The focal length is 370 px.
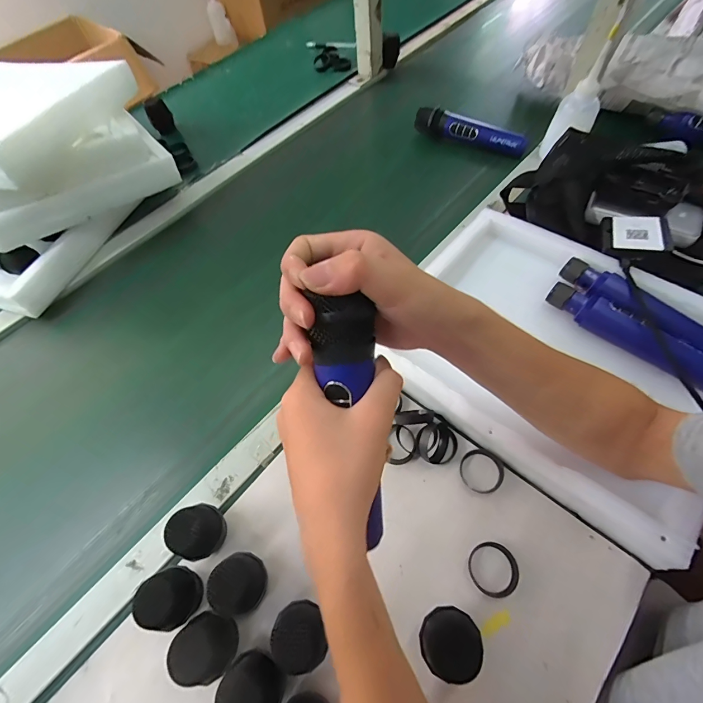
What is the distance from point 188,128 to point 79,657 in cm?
89.9

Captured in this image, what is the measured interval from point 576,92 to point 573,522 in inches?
22.35

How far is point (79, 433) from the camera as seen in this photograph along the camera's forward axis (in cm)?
50.5

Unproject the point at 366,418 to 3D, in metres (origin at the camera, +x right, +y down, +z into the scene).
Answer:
(0.009, 0.040, 0.220)

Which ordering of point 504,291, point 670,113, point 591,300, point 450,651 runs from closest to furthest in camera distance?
point 450,651
point 591,300
point 504,291
point 670,113

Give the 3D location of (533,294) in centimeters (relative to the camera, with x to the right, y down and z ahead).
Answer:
(24.2, -7.5, 48.9)

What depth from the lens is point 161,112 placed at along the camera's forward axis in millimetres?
777

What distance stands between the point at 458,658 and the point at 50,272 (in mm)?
693

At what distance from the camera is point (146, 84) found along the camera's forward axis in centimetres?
180.7

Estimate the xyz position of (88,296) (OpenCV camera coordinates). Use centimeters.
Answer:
(-43.0, -9.0, 60.0)

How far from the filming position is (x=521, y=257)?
1.637ft

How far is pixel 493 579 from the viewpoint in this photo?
34.1 cm

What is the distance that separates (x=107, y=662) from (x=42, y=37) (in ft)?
8.674

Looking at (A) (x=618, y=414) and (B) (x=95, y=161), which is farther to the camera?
(B) (x=95, y=161)

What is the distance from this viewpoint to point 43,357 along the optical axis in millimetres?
543

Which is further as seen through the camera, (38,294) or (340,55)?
(340,55)

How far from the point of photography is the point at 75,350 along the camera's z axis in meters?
0.562

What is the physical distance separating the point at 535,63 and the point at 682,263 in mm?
481

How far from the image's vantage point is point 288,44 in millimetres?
970

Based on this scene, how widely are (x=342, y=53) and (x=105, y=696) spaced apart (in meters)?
1.180

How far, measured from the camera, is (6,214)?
510 millimetres

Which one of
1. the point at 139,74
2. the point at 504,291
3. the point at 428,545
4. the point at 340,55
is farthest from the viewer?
the point at 139,74

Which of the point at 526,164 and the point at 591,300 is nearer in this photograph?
the point at 591,300
